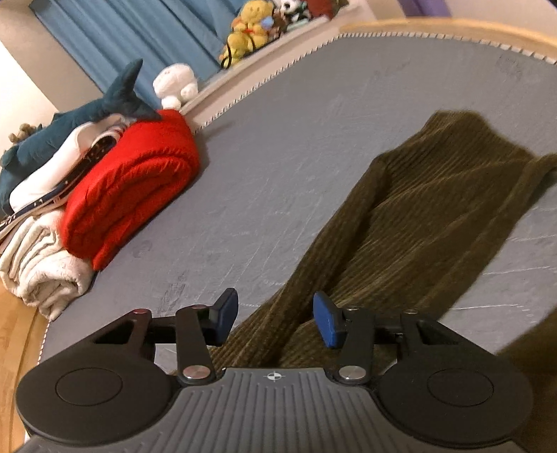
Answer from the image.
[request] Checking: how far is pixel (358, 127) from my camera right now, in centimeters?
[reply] 46 cm
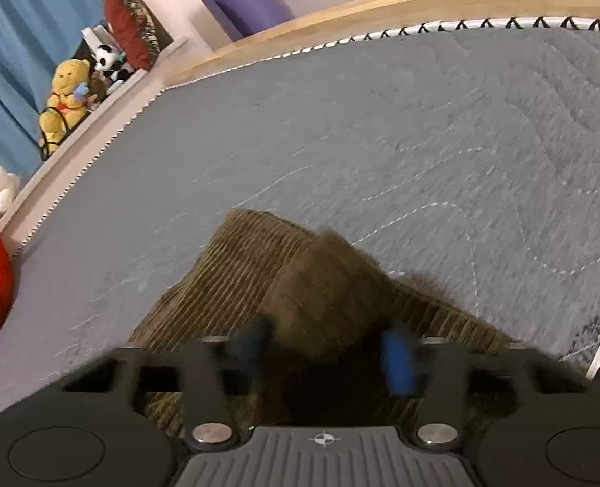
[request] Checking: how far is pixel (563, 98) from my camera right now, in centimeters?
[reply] 22 cm
